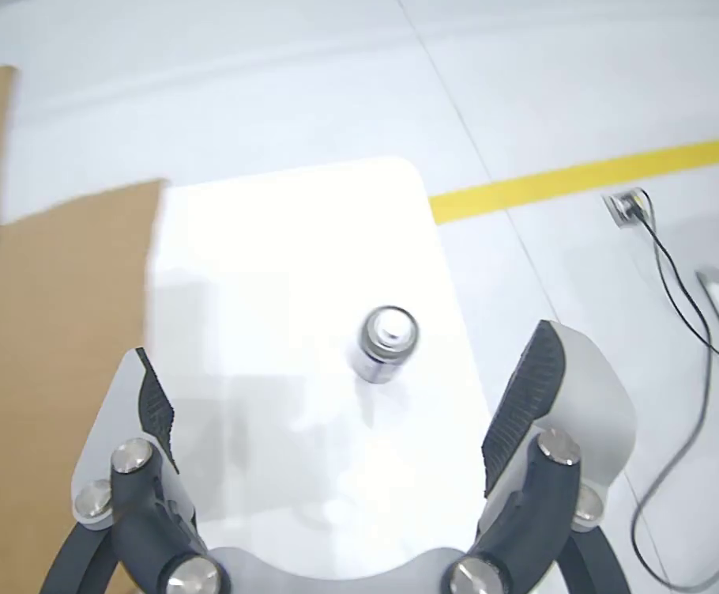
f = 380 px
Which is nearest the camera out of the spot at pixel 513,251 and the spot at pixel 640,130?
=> The spot at pixel 513,251.
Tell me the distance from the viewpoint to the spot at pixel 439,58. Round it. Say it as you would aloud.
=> One hundred thirty-eight centimetres.
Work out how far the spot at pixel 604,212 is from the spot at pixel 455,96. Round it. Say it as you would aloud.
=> Sixty-one centimetres.
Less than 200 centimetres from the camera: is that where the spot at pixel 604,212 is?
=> Yes.
